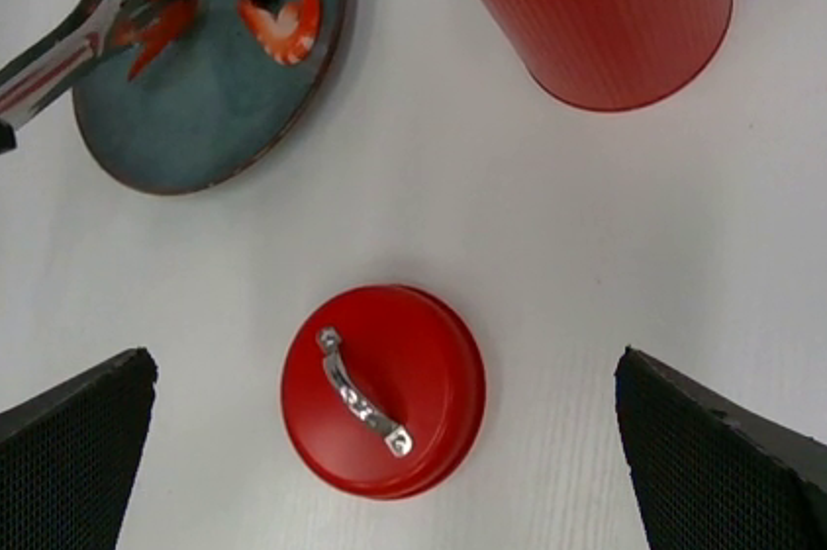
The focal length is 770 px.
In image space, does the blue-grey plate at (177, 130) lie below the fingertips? no
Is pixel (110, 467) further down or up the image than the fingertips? down
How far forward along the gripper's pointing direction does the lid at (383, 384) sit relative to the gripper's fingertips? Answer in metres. 0.113 metres
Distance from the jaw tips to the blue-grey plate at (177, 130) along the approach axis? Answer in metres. 0.294 metres
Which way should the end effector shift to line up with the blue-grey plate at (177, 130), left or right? left
